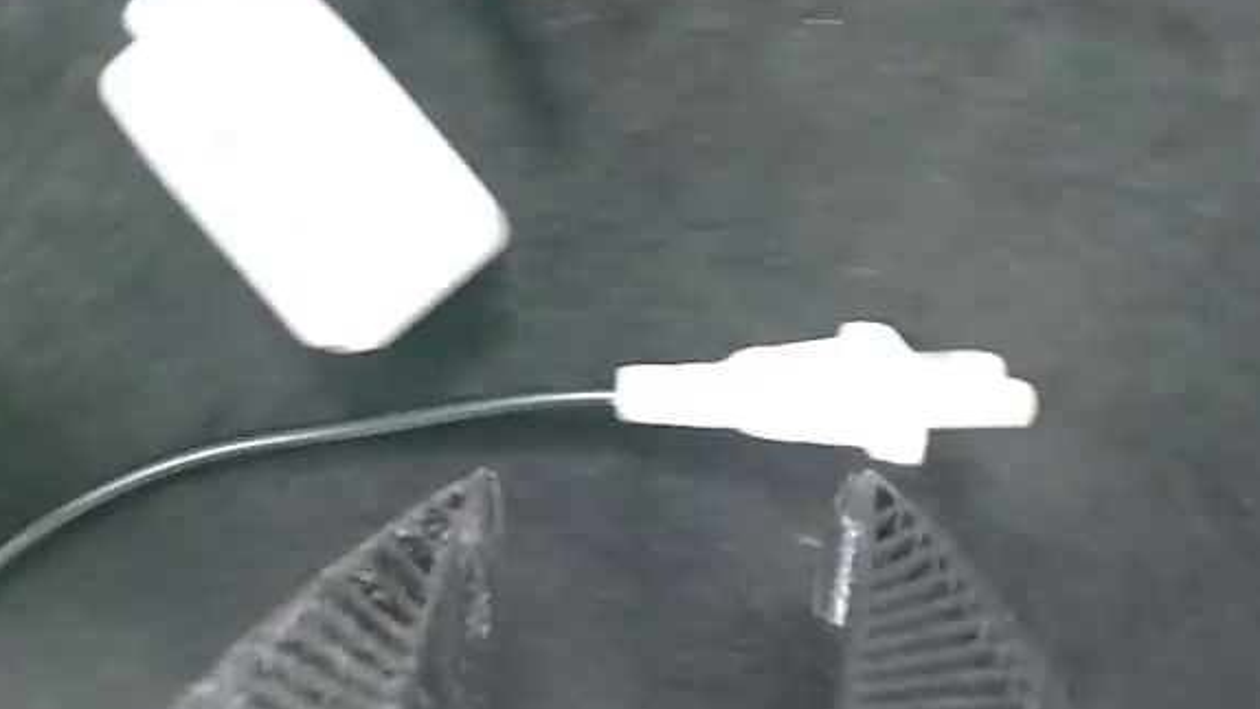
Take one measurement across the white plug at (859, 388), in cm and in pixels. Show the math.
Physical size ≈ 5.2 cm
Edge pixels: (688, 362), (1035, 416)
Size in the image = √((1035 - 688)² + (416 - 362)²) = 351 px
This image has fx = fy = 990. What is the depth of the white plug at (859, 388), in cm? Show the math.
Distance from the camera = focal length · physical size / size in the image = 990 · 5.2 / 351 = 14.7 cm
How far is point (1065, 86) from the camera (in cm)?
15.1
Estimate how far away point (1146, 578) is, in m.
0.154
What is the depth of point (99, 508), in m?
0.154
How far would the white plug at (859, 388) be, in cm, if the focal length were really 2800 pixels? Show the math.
Distance from the camera = focal length · physical size / size in the image = 2800 · 5.2 / 351 = 41.5 cm
